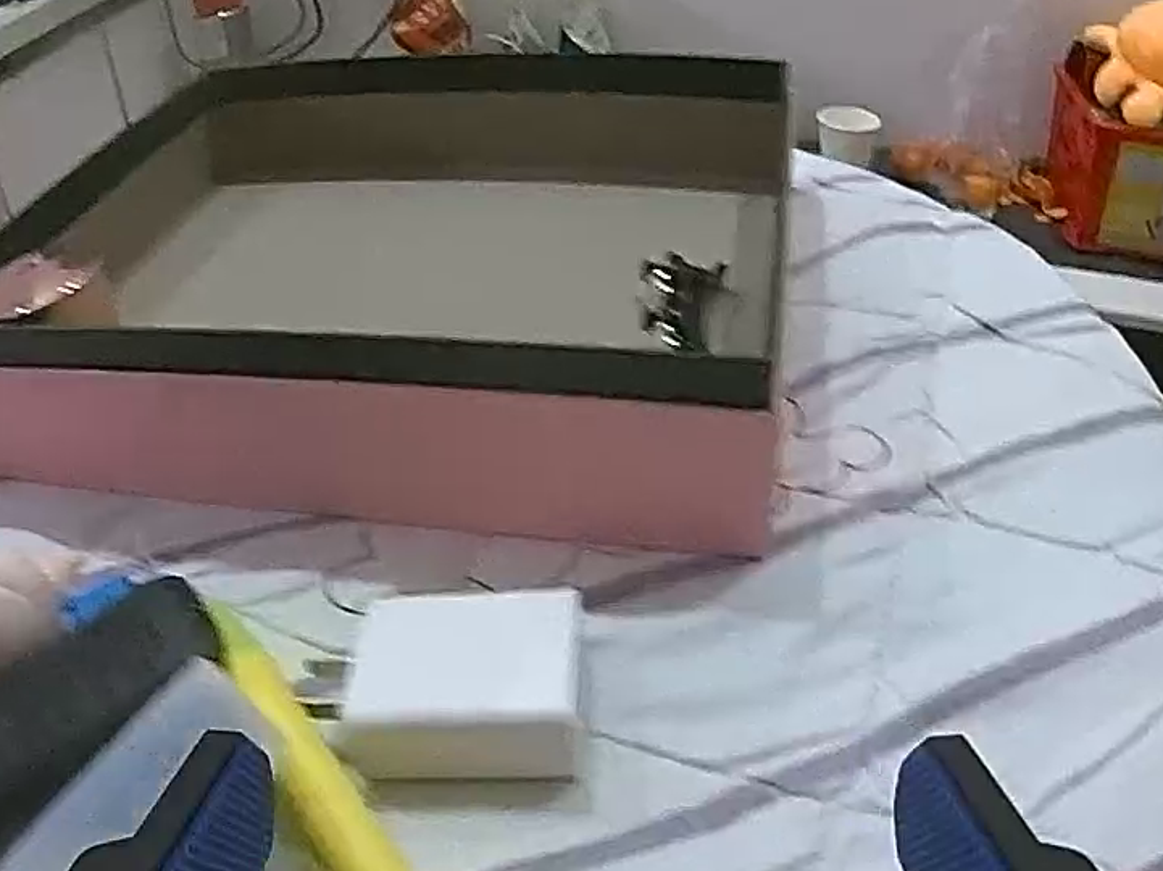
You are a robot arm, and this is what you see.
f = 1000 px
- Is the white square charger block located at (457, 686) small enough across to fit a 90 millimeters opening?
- Yes
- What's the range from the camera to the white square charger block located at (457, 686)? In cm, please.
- 20.5 centimeters from the camera.
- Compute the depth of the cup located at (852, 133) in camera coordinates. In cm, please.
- Around 106.6 centimeters.
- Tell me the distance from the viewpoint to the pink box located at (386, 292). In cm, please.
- 36.3 centimeters.
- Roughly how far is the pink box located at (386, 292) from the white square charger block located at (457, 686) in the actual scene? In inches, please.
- ~7.9 inches
